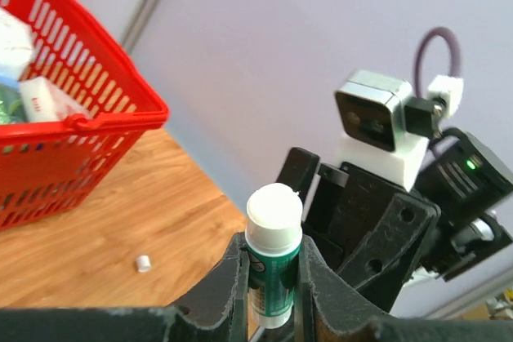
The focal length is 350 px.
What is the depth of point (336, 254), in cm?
23.2
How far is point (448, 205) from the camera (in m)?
0.253
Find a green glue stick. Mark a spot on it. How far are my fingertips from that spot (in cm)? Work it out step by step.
Where the fingertips would meet: pixel (275, 240), depth ≈ 14.9 cm
Green glue stick: pixel (275, 206), depth ≈ 11.0 cm
Ahead = object depth - fingertip depth = 11.0 - 14.9 = -3.9 cm
Right of the fingertips ≈ 0.1 cm
Down from the fingertips ≈ -1.5 cm
Straight-line distance = √(ahead² + right² + down²) = √((-3.9)² + 0.1² + (-1.5)²) = 4.2 cm
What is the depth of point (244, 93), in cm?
84.6
